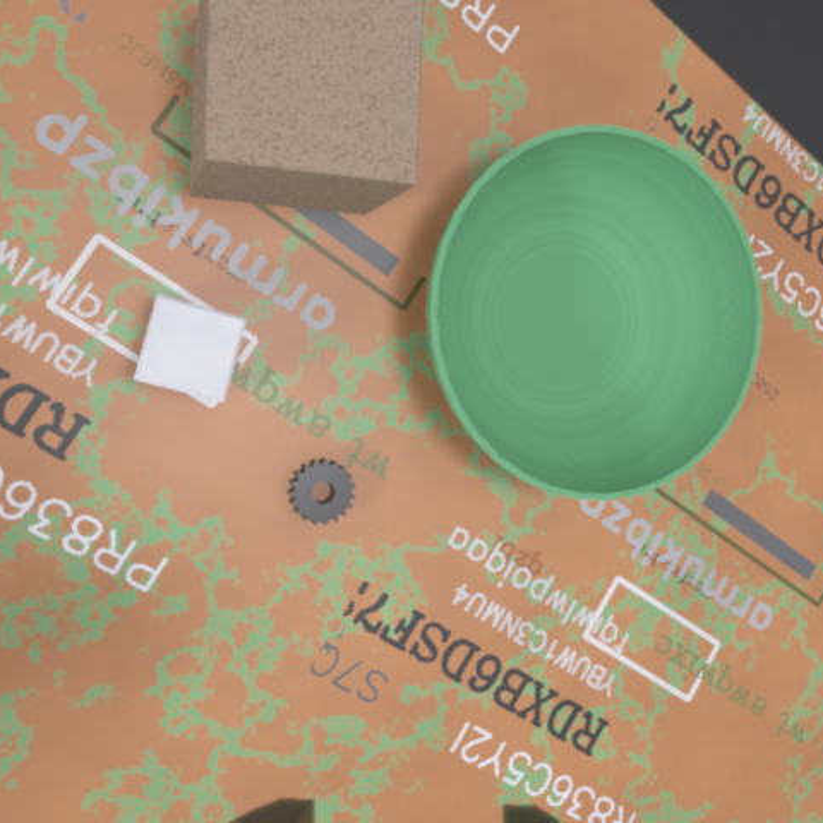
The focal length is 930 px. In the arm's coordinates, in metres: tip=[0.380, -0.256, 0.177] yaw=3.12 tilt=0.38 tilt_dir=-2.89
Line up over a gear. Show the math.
Gear: pixel (307, 484)
Going straight down, the gripper lands at: (227, 520)
Gap right in the image ≈ 0.032 m
Gap up in the image ≈ 0.017 m
Image right, in the arm's axes = (cos(yaw), sin(yaw)) = (cos(3.12), sin(3.12)) = (-1.000, 0.022)
Image up, in the arm's axes = (-sin(yaw), cos(yaw)) = (-0.022, -1.000)
Move = gap right × image right + gap up × image up = 0.032 × (-1.000, 0.022) + 0.017 × (-0.022, -1.000) = (-0.032, -0.016) m
New position = tip + move = (0.380, -0.256) + (-0.032, -0.016) = (0.348, -0.272) m
Length of the move = √((-0.032)² + (-0.016)²) = 0.036 m
Lined up before the move (within 0.02 m)? 0.036 ≥ 0.02, so no
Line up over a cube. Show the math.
Cube: pixel (189, 348)
Going straight down, the gripper lands at: (227, 520)
Gap right in the image ≈ -0.018 m
Gap up in the image ≈ 0.072 m
Image right, in the arm's axes = (cos(yaw), sin(yaw)) = (cos(3.12), sin(3.12)) = (-1.000, 0.022)
Image up, in the arm's axes = (-sin(yaw), cos(yaw)) = (-0.022, -1.000)
Move = gap right × image right + gap up × image up = -0.018 × (-1.000, 0.022) + 0.072 × (-0.022, -1.000) = (0.016, -0.072) m
New position = tip + move = (0.380, -0.256) + (0.016, -0.072) = (0.396, -0.328) m
Length of the move = √(0.016² + (-0.072)²) = 0.074 m
Lined up before the move (within 0.02 m)? 0.074 ≥ 0.02, so no
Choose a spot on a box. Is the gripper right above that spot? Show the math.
Box: pixel (306, 102)
Going straight down, the gripper lands at: (227, 520)
Gap right in the image ≈ 0.016 m
Gap up in the image ≈ 0.156 m
Image right, in the arm's axes = (cos(yaw), sin(yaw)) = (cos(3.12), sin(3.12)) = (-1.000, 0.022)
Image up, in the arm's axes = (-sin(yaw), cos(yaw)) = (-0.022, -1.000)
Move = gap right × image right + gap up × image up = 0.016 × (-1.000, 0.022) + 0.156 × (-0.022, -1.000) = (-0.019, -0.156) m
New position = tip + move = (0.380, -0.256) + (-0.019, -0.156) = (0.361, -0.412) m
Length of the move = √((-0.019)² + (-0.156)²) = 0.157 m
Lined up (within 0.02 m)? 0.157 ≥ 0.02, so no
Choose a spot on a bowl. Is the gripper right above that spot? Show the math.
Bowl: pixel (595, 312)
Going straight down, the gripper lands at: (227, 520)
Gap right in the image ≈ 0.168 m
Gap up in the image ≈ 0.096 m
Image right, in the arm's axes = (cos(yaw), sin(yaw)) = (cos(3.12), sin(3.12)) = (-1.000, 0.022)
Image up, in the arm's axes = (-sin(yaw), cos(yaw)) = (-0.022, -1.000)
Move = gap right × image right + gap up × image up = 0.168 × (-1.000, 0.022) + 0.096 × (-0.022, -1.000) = (-0.170, -0.092) m
New position = tip + move = (0.380, -0.256) + (-0.170, -0.092) = (0.210, -0.348) m
Length of the move = √((-0.170)² + (-0.092)²) = 0.193 m
Lined up (within 0.02 m)? 0.193 ≥ 0.02, so no
